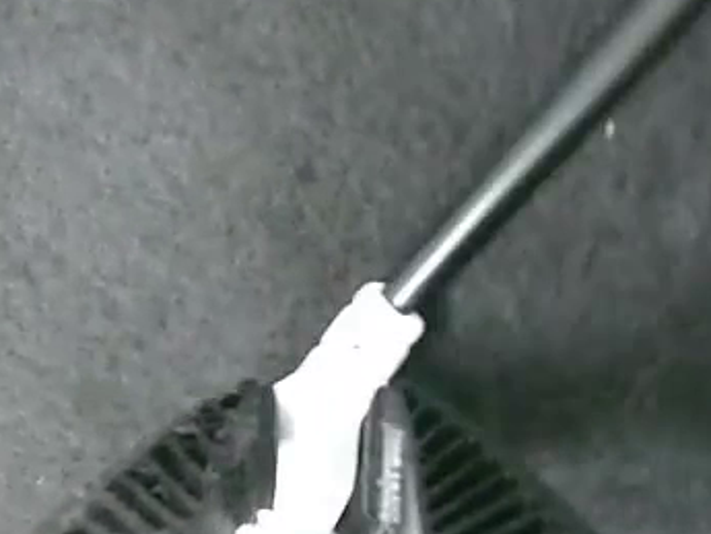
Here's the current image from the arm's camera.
how far away is the white two-prong plug at (322, 401) from the camera in this shot
Answer in inches. Just the number. 4.9
how far away is point (81, 120) from the camera in this shot
Answer in inches. Just the number. 5.1
how far away is point (87, 147) from the camera in this shot
Answer in inches. Just the number. 5.2
how far away is point (472, 11) from the camera in this shot
Answer in inches. Just the number. 4.1
how far away is point (283, 73) from the camera in this shot
Answer in inches. Just the number. 4.6
